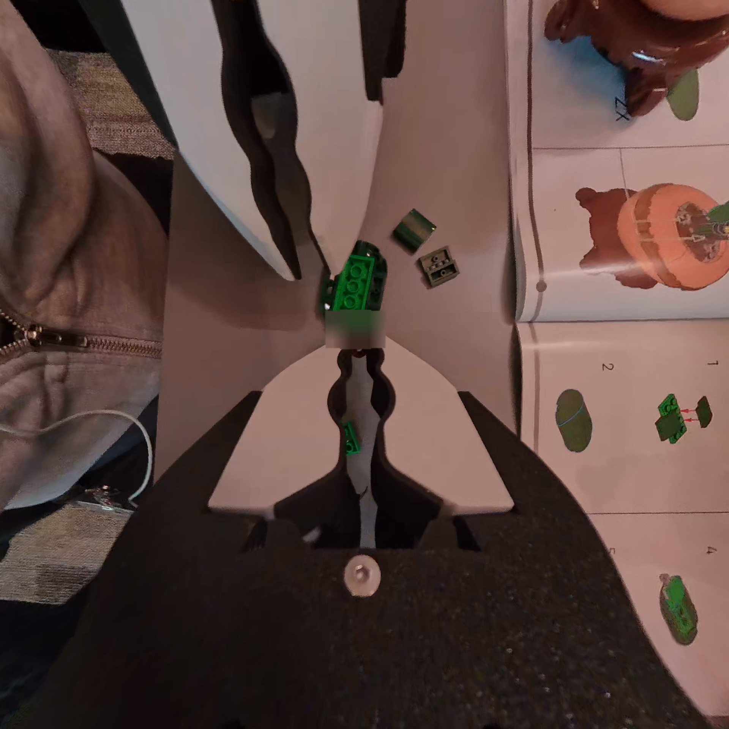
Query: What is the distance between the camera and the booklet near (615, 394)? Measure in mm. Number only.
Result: 155
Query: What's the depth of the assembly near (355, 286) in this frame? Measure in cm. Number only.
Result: 13.7
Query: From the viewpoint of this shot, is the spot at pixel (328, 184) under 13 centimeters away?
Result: Yes.
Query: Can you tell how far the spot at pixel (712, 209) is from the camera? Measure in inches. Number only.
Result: 5.9
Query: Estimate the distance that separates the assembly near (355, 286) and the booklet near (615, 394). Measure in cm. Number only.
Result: 14.2
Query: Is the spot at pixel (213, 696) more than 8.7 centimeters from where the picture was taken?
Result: No.
